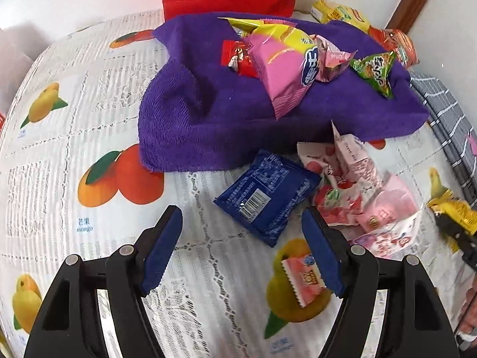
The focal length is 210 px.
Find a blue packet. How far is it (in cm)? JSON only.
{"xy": [261, 200], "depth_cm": 14.0}
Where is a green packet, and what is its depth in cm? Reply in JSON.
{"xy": [374, 69], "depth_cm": 23.1}
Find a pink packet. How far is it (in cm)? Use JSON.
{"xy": [305, 280], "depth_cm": 11.8}
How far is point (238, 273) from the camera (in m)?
0.124
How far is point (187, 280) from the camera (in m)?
0.116
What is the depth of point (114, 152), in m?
0.154
